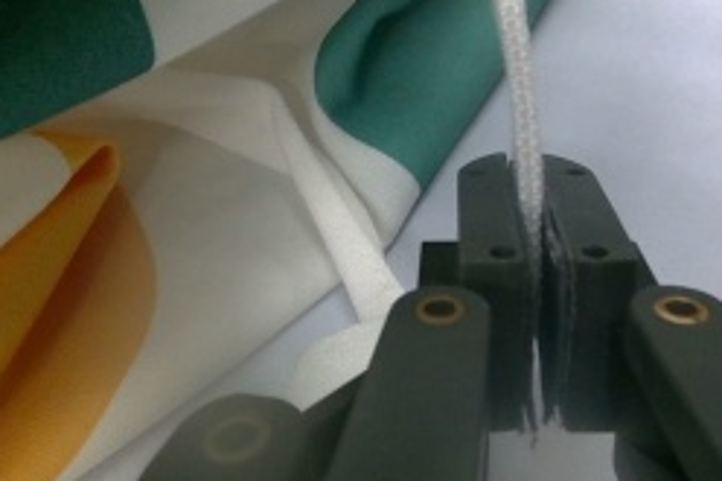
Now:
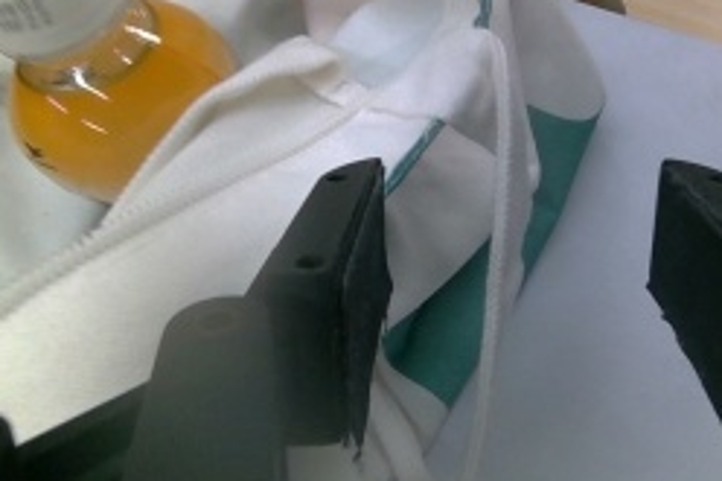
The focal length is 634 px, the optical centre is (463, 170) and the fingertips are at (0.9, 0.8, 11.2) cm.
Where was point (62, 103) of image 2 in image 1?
out of view
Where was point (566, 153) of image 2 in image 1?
out of view
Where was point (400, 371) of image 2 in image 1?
[347, 127]
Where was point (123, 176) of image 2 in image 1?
out of view
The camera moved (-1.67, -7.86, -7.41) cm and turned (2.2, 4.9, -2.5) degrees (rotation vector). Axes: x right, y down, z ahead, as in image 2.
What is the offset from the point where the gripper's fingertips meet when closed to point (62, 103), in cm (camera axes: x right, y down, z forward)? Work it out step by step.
In image 1: out of view, so can't triangulate
Estimated depth ≈ 15.3 cm
Right of the camera = (x - centre x) * depth / focal length = (62 - 463) * 15.3 / 634 = -9.7 cm
Down from the camera = (y - centre y) * depth / focal length = (103 - 170) * 15.3 / 634 = -1.6 cm
From the fingertips = (right, down, depth) - fingertips = (-9.7, -1.6, 15.3) - (0.9, 0.8, 11.2) = (-10.6, -2.4, 4.1) cm
Between the fingers? no
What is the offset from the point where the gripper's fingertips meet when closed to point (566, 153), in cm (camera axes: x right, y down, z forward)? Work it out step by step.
In image 1: out of view, so can't triangulate
Estimated depth ≈ 26.3 cm
Right of the camera = (x - centre x) * depth / focal length = (566 - 463) * 26.3 / 634 = 4.3 cm
Down from the camera = (y - centre y) * depth / focal length = (153 - 170) * 26.3 / 634 = -0.7 cm
From the fingertips = (right, down, depth) - fingertips = (4.3, -0.7, 26.3) - (0.9, 0.8, 11.2) = (3.4, -1.5, 15.1) cm
Between the fingers? no
